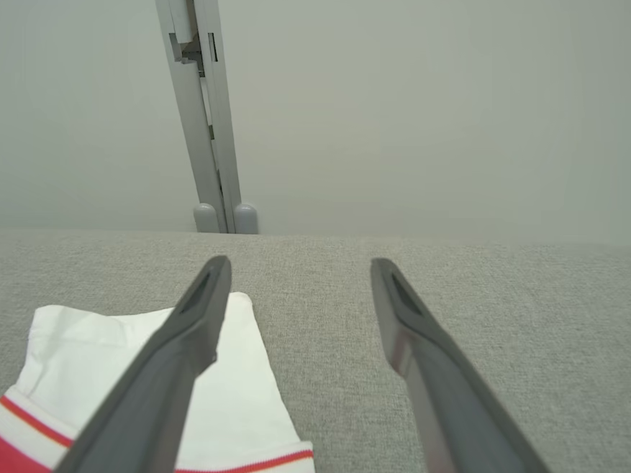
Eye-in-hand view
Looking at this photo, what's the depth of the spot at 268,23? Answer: Approximately 456 mm
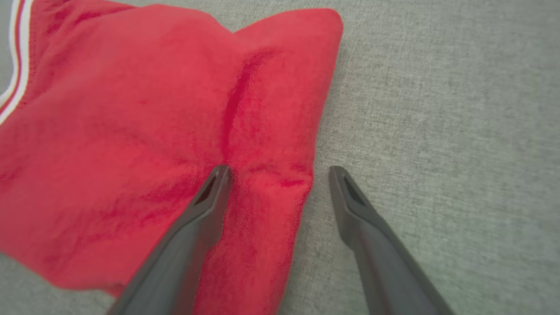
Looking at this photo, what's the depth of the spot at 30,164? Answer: Approximately 116 mm
